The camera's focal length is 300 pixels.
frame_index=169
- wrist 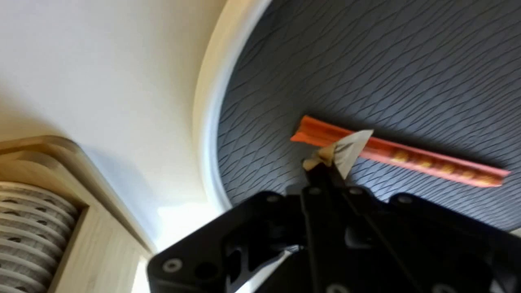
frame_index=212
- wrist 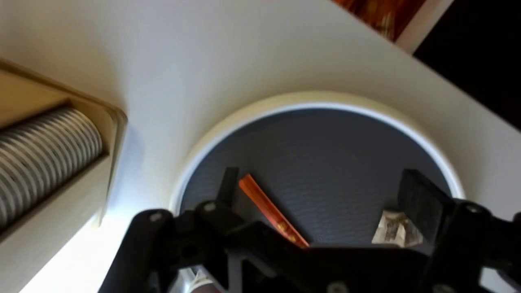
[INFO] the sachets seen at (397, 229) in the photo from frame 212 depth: 44.3cm
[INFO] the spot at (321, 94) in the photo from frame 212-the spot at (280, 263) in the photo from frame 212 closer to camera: The spot at (280, 263) in the photo from frame 212
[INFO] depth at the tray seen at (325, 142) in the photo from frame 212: 40.1cm
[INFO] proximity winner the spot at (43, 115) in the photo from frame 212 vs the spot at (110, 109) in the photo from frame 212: The spot at (43, 115) in the photo from frame 212
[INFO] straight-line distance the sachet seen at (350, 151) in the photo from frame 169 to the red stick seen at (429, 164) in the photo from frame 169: 13.8cm
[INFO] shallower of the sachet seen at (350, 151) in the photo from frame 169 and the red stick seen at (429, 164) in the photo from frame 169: The sachet
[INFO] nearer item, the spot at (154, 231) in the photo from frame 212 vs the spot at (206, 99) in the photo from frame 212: The spot at (154, 231) in the photo from frame 212
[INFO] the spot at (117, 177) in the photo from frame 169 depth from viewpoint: 28.8cm
